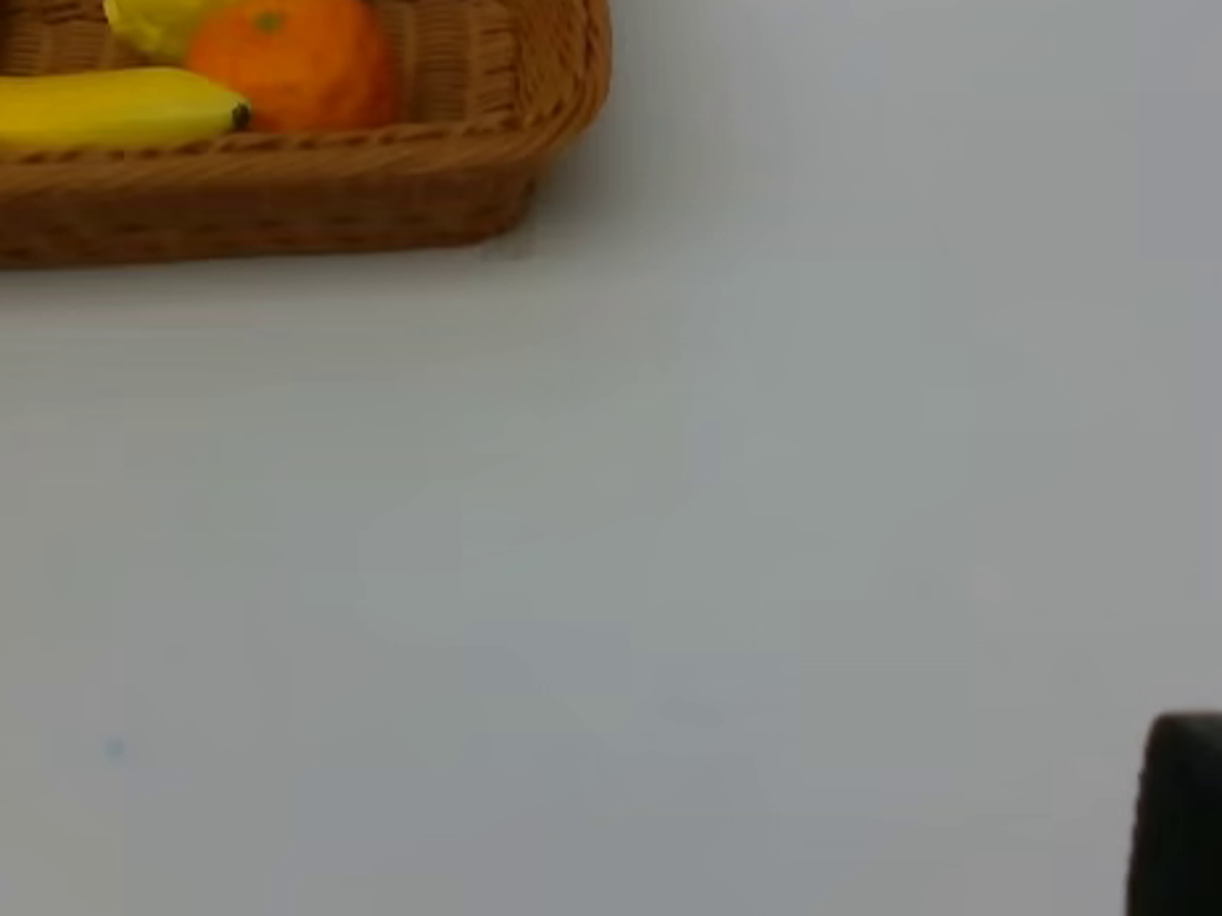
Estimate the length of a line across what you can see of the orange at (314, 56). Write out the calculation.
Actual size ≈ 7.0 cm
Opposite edges: (188, 56), (394, 56)
Apparent size = 394 - 188 = 206 px
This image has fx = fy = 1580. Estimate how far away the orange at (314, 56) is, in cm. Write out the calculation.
Distance = focal length · actual size / apparent size = 1580 · 7.0 / 206 = 53.7 cm
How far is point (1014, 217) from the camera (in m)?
0.543
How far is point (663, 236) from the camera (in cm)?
55.6
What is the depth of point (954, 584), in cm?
44.5
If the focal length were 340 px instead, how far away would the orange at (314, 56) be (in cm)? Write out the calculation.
Distance = focal length · actual size / apparent size = 340 · 7.0 / 206 = 11.6 cm
